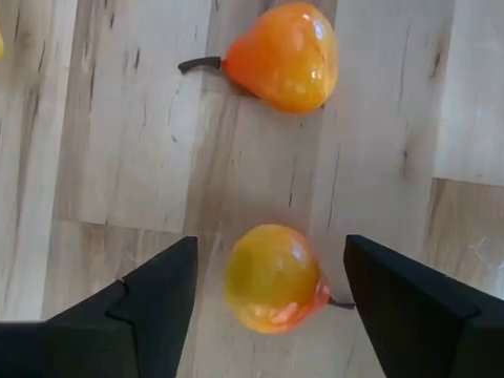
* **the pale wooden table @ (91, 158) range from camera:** 11.4 centimetres
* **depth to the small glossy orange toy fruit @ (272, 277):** 9.8 centimetres
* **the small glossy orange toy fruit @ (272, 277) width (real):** 3.1 centimetres
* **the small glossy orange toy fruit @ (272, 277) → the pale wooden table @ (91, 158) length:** 7.1 centimetres
